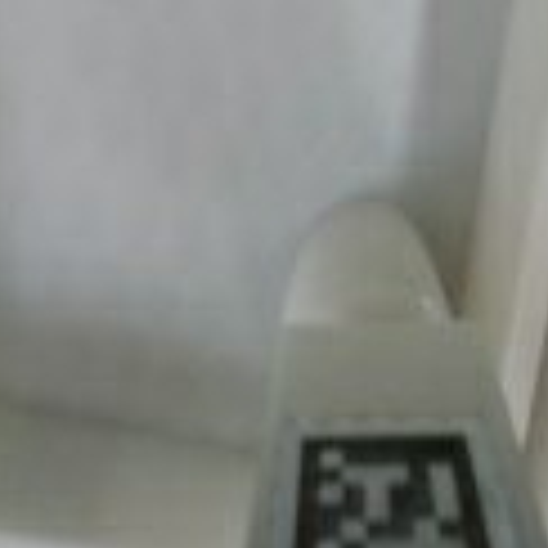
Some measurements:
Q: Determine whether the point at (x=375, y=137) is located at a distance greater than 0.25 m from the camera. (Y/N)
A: N
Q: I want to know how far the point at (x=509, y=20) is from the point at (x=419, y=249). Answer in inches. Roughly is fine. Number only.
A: 1
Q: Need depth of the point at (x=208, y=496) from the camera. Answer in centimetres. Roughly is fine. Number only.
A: 14
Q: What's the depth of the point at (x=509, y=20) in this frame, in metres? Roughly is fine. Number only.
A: 0.13
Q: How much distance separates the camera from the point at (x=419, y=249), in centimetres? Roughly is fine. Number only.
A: 13
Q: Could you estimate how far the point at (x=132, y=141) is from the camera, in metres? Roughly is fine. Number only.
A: 0.13
